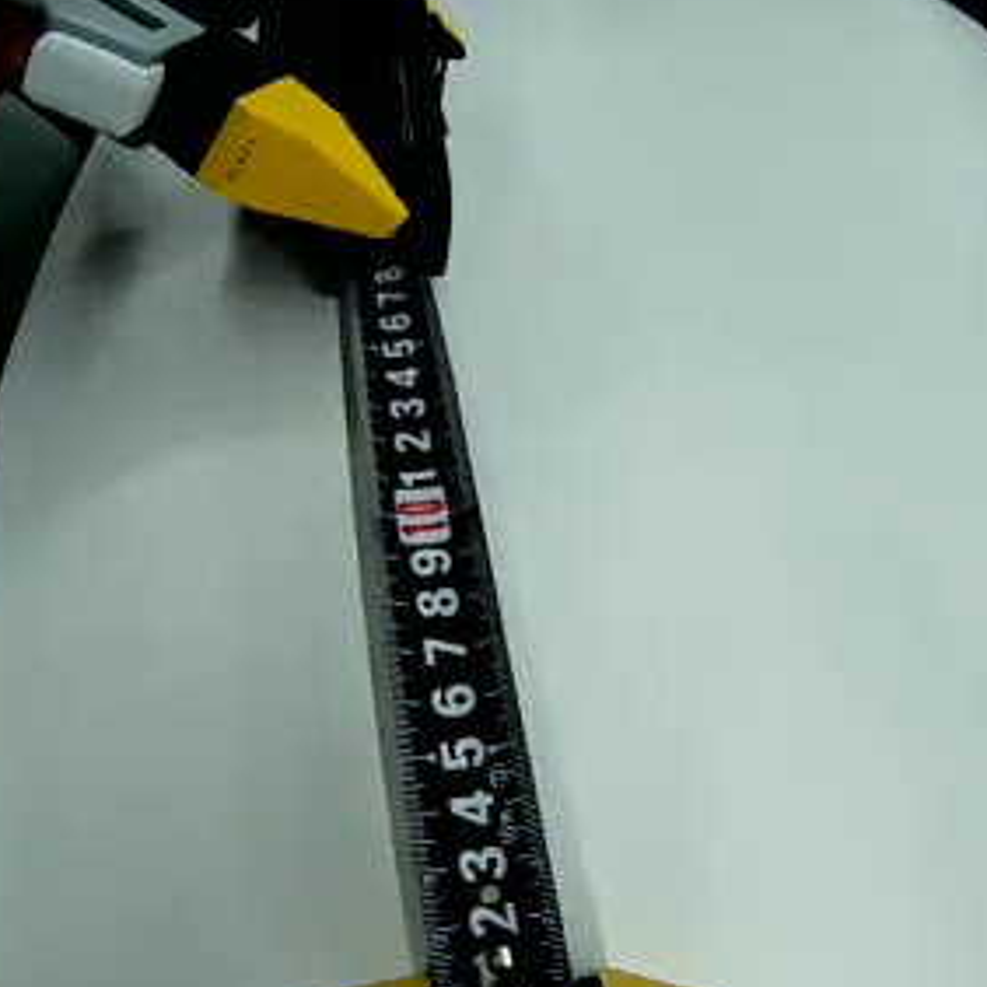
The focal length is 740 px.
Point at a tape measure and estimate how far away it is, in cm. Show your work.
Location: (463, 789)
Opposite edges: (375, 669), (506, 646)
Apparent size = sqrt((506 - 375)^2 + (669 - 646)^2) = 133 px
True size ≈ 2.4 cm
Depth = focal length * true size / apparent size = 740 * 2.4 / 133 = 13.4 cm
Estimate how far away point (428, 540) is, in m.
0.15
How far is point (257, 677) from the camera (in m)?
0.15
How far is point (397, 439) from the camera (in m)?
0.16
